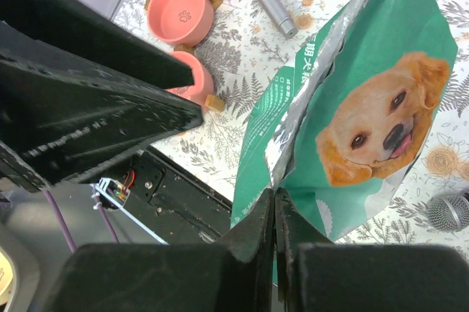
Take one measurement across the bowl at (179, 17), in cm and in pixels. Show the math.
Actual span ≈ 12.6 cm
Opposite edges: (148, 23), (212, 23)
Span in the image = 212 - 148 = 64 px
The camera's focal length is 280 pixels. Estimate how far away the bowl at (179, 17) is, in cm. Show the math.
Depth = focal length · actual span / span in the image = 280 · 12.6 / 64 = 55.1 cm
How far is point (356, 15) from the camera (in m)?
0.118
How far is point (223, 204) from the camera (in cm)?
51.8
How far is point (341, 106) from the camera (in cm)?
14.0
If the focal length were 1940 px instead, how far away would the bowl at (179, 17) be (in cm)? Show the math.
Depth = focal length · actual span / span in the image = 1940 · 12.6 / 64 = 381.9 cm
